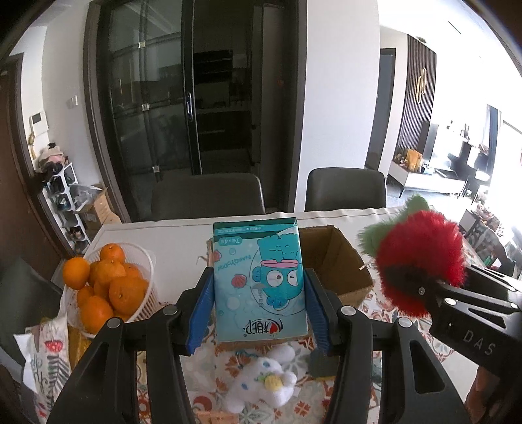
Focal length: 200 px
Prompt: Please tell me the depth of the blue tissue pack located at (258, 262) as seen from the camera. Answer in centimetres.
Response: Around 10.8 centimetres

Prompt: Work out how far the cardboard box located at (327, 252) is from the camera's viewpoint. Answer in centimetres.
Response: Around 39.0 centimetres

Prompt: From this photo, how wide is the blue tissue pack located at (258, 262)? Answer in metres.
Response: Around 0.049 metres

